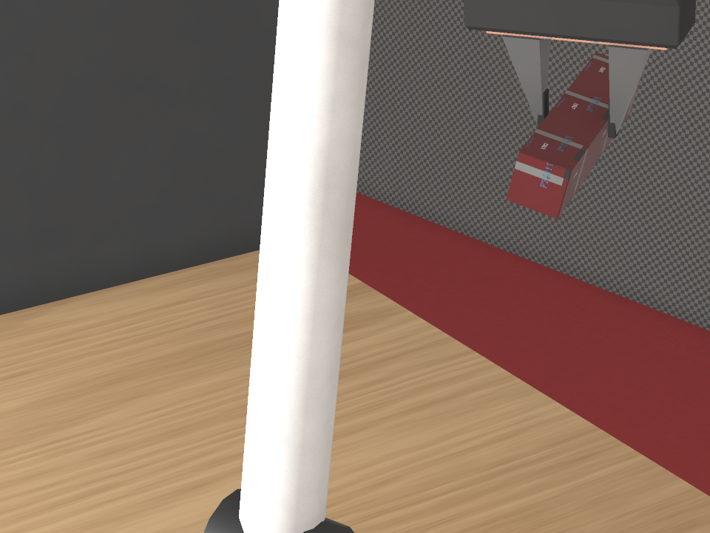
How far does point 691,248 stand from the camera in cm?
368.5

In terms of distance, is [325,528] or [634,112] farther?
[634,112]

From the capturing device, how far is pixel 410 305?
3.757 meters

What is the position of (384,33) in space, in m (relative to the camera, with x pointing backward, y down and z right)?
(-4.078, -0.495, 0.064)

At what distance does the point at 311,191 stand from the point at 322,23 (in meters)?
0.098

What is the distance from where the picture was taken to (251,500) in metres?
1.171

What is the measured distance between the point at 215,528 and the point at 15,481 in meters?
0.309

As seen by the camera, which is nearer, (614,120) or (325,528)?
(325,528)

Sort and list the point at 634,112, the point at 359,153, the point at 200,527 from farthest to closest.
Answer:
the point at 634,112 → the point at 200,527 → the point at 359,153

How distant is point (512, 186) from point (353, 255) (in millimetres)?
2612

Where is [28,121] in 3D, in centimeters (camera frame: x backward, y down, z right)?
(-164.7, -12.4, -28.1)

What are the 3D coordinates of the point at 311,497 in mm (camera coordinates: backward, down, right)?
(-1166, 140, -26)

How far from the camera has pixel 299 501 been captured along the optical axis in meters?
1.162

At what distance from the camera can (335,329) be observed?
113.4 centimetres

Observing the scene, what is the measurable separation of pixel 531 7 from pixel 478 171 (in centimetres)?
263.8

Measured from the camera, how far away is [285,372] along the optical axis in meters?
1.132

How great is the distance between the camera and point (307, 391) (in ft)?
3.729

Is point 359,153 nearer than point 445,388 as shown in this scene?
Yes

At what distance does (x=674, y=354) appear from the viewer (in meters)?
3.612

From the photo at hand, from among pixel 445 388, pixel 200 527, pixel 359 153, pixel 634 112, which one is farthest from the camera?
pixel 634 112

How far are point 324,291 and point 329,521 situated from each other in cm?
16.1

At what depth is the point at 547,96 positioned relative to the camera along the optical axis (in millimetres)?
1428

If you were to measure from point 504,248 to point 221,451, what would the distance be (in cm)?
255.7
